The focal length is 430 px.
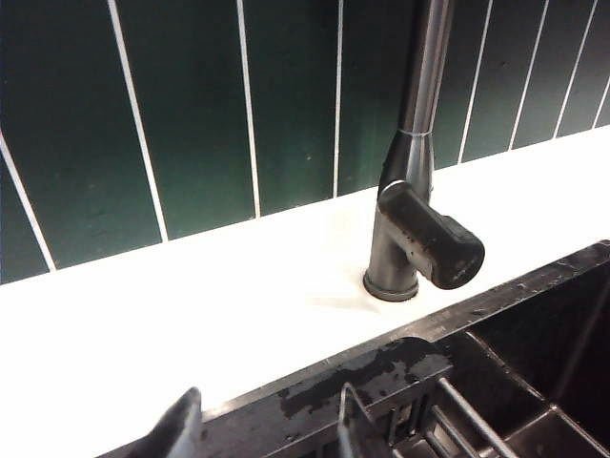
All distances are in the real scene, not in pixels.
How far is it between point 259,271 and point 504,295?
0.694 feet

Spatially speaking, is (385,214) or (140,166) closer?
(385,214)

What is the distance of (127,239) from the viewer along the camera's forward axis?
0.323m

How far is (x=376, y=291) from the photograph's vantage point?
370 mm

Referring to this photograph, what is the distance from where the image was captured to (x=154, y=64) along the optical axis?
0.276 metres

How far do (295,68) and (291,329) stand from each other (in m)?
0.200

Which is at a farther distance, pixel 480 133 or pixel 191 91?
pixel 480 133

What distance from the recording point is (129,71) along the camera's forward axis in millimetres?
271

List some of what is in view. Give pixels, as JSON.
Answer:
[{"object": "faucet", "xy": [415, 191]}]

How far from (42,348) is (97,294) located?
5.6 centimetres

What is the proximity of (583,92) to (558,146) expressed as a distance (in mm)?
67

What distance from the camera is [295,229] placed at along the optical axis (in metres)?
0.382

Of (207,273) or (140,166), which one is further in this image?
(207,273)

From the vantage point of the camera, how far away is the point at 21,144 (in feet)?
0.859

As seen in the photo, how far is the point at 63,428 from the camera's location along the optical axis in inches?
10.50

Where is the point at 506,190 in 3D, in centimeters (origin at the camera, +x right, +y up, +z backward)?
(22.9, 4.7, -51.3)

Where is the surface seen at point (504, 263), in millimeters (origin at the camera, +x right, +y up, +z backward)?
(184, -32, -416)

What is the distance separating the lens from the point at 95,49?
0.257 meters
